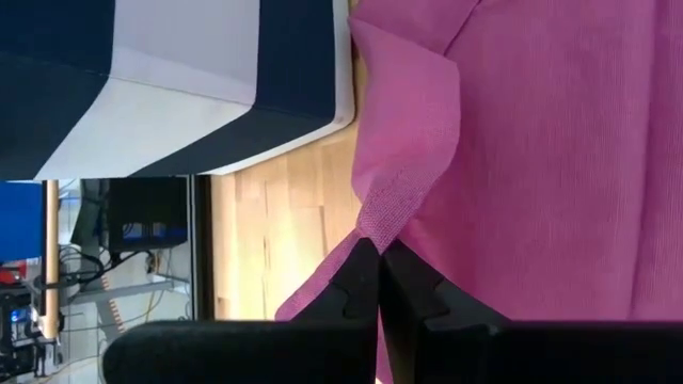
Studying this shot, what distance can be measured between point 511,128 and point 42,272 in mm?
2288

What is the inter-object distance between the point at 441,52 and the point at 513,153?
0.248 feet

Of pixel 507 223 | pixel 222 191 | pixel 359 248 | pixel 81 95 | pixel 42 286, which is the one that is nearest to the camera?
pixel 359 248

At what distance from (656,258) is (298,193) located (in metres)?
0.228

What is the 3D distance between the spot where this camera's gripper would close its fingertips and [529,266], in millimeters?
106

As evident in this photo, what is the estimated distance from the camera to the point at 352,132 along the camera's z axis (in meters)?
0.255

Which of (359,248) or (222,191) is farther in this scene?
(222,191)

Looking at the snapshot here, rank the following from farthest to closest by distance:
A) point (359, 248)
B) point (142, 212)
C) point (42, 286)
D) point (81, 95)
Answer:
point (142, 212) > point (42, 286) > point (81, 95) > point (359, 248)

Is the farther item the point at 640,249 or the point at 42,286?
the point at 42,286

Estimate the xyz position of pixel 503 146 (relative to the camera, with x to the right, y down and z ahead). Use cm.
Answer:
(8.5, -2.6, 18.3)

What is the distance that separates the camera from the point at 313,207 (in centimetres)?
28.0

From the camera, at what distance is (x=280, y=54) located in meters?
0.192

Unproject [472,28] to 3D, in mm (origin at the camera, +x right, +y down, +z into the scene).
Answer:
(73, -96, 195)

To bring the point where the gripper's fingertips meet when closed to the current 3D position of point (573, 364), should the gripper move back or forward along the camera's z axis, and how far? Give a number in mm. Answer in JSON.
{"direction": "back", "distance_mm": 74}

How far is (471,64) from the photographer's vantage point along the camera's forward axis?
0.196 m

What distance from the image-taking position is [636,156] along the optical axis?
14.6 centimetres

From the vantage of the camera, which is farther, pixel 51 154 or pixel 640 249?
pixel 51 154

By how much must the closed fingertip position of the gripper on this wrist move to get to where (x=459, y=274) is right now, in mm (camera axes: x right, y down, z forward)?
(55, 26, 87)

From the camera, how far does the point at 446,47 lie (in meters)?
0.205

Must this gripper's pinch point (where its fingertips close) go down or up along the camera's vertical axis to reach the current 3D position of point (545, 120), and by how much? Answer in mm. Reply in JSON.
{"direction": "up", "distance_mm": 57}

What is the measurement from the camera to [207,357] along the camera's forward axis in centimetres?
3.6

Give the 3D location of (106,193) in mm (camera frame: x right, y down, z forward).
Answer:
(-1393, -13, 2004)

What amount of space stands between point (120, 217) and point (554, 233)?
2.365m

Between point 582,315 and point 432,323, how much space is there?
141 mm

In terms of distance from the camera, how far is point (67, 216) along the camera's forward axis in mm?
1970

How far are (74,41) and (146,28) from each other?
2.7 centimetres

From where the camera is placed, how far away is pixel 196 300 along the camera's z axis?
1.251 ft
